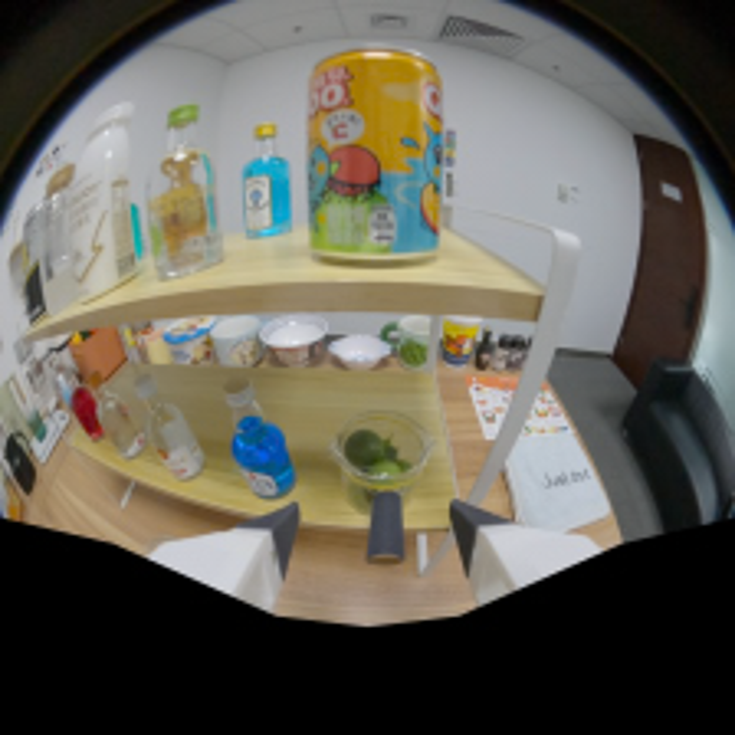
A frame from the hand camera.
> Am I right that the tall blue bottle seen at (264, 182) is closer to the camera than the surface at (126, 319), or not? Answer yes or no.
No
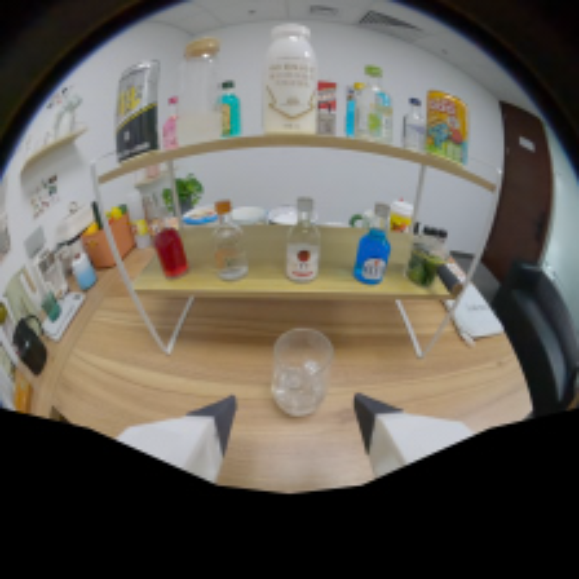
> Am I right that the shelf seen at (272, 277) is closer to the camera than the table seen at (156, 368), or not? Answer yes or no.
Yes
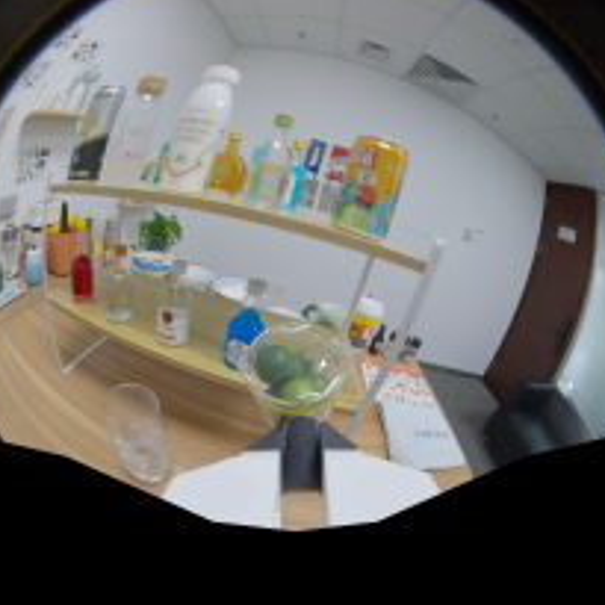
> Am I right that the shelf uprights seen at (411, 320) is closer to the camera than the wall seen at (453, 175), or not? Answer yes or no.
Yes
